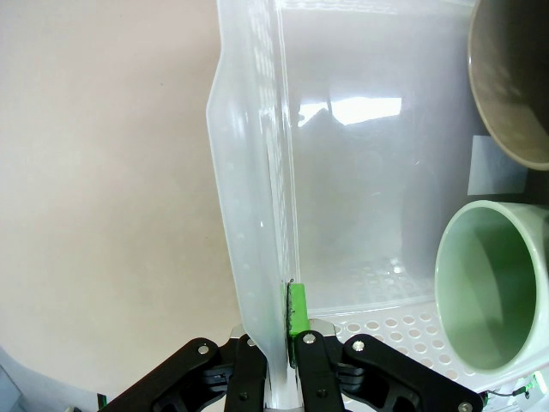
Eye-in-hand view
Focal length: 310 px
Q1. Camera distance of the point at (147, 142)? Give it in millimetres.
A1. 172

Q2. I need to know which is nearer the camera, the point at (425, 60) or the point at (322, 383).
A2. point at (322, 383)

Q3. Which one's nearer, the point at (499, 224) or the point at (244, 241)?
A3. point at (244, 241)

Q4. Which is farther from the spot the photo was taken from, the point at (472, 241) or the point at (118, 340)?
A4. point at (118, 340)

Q5. What is the true 3D distance from the point at (147, 142) to the point at (499, 224)? Give it in millimetres.
A5. 225

